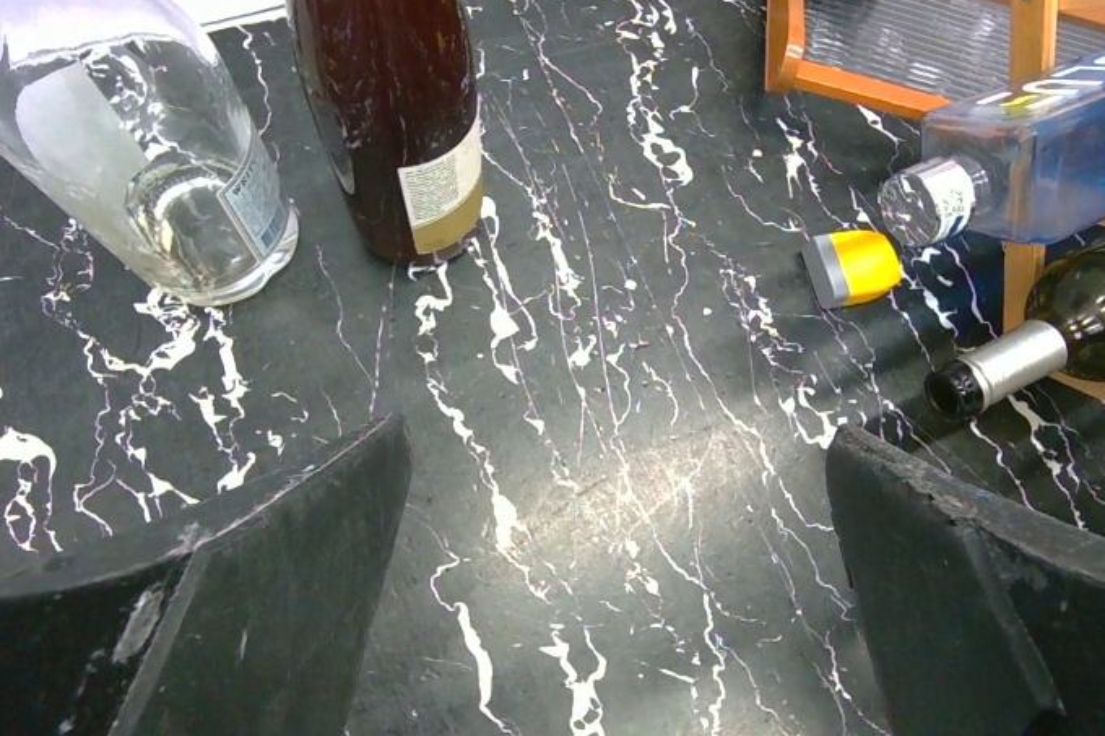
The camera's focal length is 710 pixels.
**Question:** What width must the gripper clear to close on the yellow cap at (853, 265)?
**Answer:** roughly 2.2 in

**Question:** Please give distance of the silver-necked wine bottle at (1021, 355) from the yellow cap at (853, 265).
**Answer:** roughly 4.5 in

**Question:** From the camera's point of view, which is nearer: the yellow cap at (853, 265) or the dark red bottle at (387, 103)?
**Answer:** the dark red bottle

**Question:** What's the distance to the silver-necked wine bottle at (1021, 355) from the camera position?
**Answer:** roughly 13.5 in

